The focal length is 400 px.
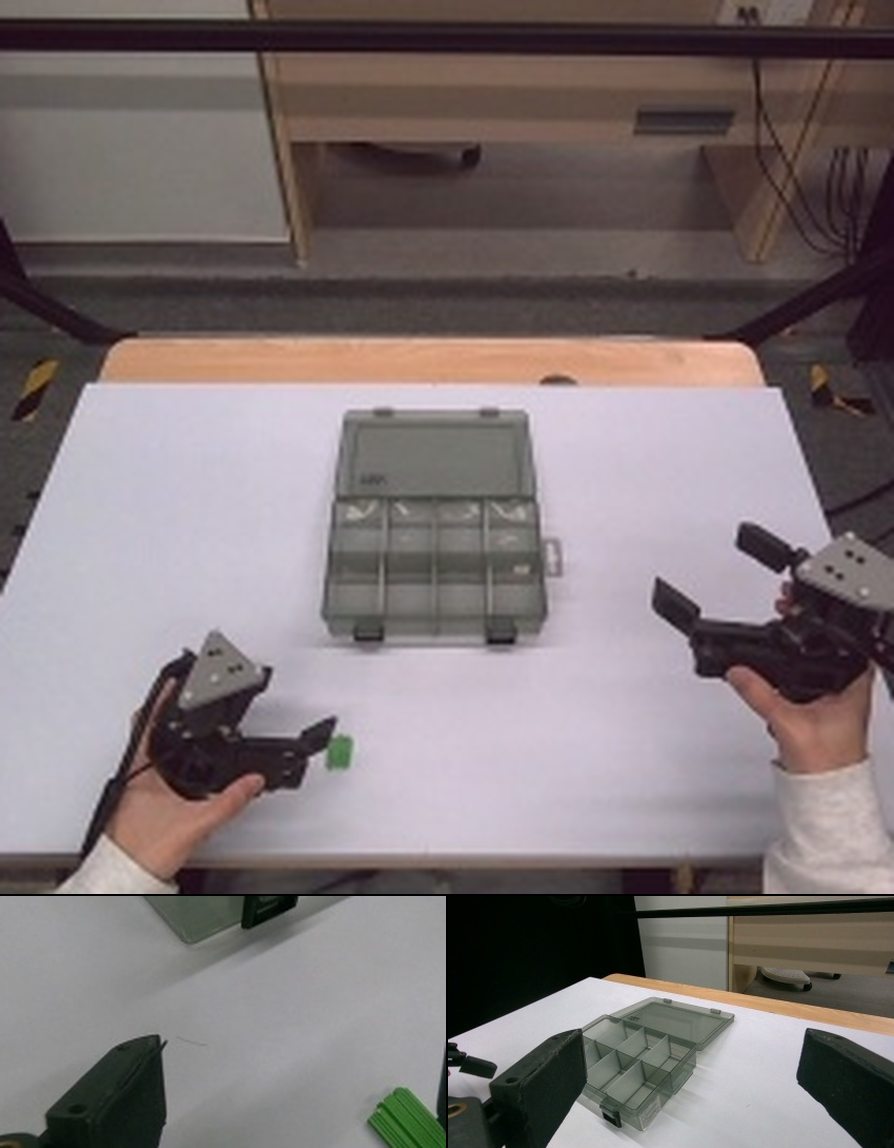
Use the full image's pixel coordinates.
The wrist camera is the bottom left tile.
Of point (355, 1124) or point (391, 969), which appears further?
point (391, 969)

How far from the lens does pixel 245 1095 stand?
0.436ft

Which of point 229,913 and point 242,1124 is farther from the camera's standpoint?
point 229,913

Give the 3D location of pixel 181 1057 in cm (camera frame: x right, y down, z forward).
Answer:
(-1.4, 1.3, 14.0)

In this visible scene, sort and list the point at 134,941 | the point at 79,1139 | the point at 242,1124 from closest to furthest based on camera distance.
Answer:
1. the point at 79,1139
2. the point at 242,1124
3. the point at 134,941

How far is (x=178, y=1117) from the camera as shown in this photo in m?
0.13

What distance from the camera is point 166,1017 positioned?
0.15 m

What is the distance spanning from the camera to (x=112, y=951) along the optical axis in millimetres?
165

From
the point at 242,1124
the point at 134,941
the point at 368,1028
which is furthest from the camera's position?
the point at 134,941

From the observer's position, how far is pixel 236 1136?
0.412 feet

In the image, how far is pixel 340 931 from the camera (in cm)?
17.5

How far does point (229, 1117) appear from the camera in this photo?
0.422 ft

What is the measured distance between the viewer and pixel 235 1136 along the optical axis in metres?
0.13

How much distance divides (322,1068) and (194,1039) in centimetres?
4.7

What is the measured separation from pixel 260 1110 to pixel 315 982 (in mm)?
59

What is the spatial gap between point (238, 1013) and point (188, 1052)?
24mm

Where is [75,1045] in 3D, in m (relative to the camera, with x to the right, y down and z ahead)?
(-0.050, 0.008, 0.142)

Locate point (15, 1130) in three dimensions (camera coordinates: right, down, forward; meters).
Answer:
(-0.063, 0.033, 0.126)

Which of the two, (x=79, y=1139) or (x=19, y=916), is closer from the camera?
(x=79, y=1139)

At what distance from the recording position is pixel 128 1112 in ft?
0.25

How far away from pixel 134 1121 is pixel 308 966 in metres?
0.11

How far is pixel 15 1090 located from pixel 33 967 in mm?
50
